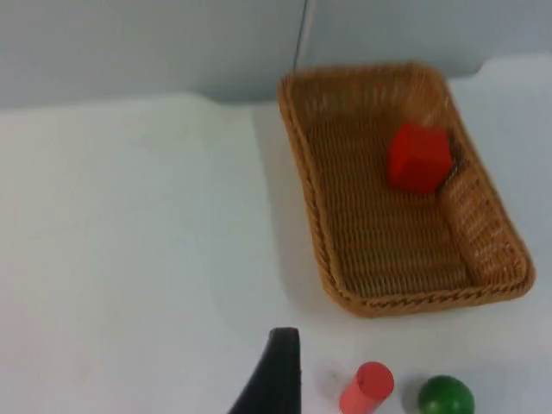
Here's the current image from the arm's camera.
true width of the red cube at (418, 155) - 6.6 cm
